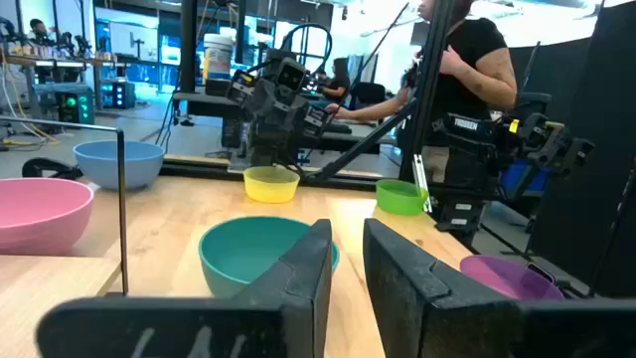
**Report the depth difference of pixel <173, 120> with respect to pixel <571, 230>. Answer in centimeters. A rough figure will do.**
Depth difference is -90 centimeters.

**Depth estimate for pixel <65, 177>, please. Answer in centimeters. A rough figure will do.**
The depth is 60 centimeters.

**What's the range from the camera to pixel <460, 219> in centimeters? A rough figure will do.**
I'd estimate 84 centimeters.

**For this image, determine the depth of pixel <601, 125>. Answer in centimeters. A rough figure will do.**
That's 184 centimeters.

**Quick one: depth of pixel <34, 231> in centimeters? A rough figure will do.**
The depth is 33 centimeters.

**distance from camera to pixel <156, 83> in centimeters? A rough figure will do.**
450 centimeters or so.

